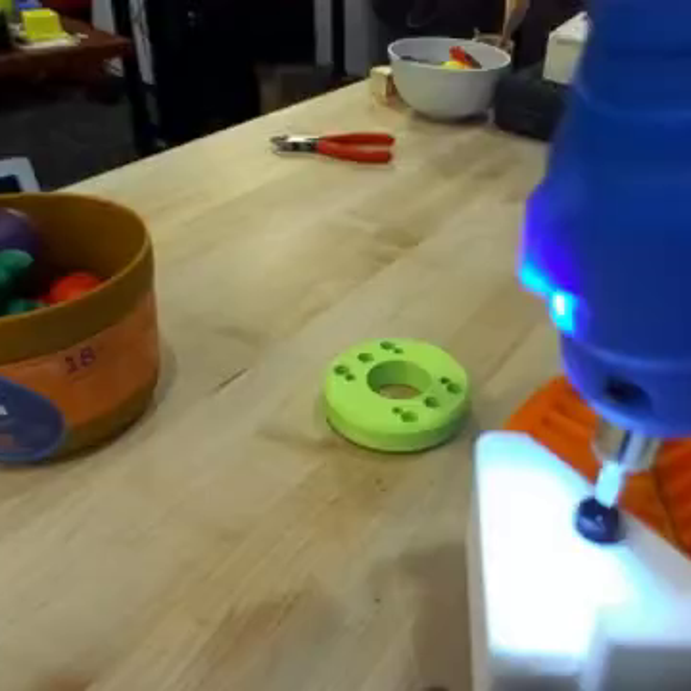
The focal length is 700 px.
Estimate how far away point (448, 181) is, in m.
0.723
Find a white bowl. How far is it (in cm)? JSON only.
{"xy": [450, 71], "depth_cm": 80.3}
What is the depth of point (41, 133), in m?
3.141
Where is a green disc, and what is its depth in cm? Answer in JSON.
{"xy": [394, 392], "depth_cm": 43.6}
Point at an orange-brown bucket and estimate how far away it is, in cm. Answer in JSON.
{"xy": [18, 346], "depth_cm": 32.1}
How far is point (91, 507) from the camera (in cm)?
35.4
